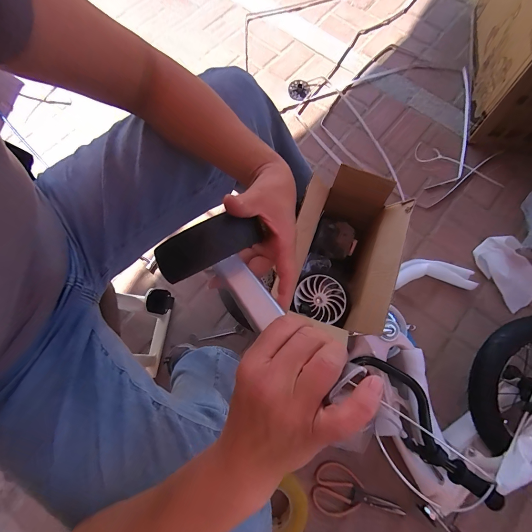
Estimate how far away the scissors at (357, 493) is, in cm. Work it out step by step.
Edges: (326, 460), (402, 516)
True size across the line of sight ≈ 21.5 cm
Size in pixels = √((402 - 326)² + (516 - 460)²) = 94 px
Focal length ≈ 290 px
Distance from the camera = focal length × true size / size in pixels = 290 × 21.5 / 94 = 66.3 cm
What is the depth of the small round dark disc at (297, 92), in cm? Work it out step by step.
Edges: (287, 90), (311, 90)
True size across the line of sight ≈ 8.1 cm
Size in pixels = 311 - 287 = 24 px
Distance from the camera = focal length × true size / size in pixels = 290 × 8.1 / 24 = 97.9 cm
